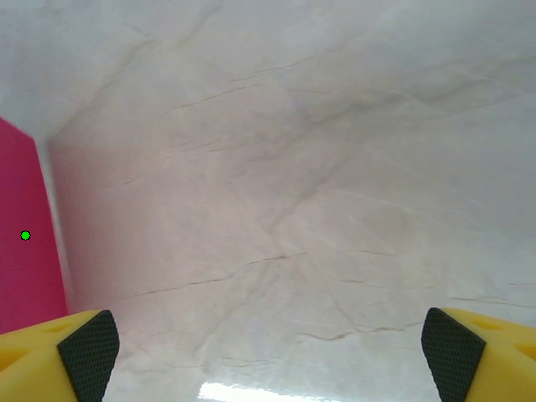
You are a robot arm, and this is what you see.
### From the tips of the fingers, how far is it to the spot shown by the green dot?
20.1 centimetres.

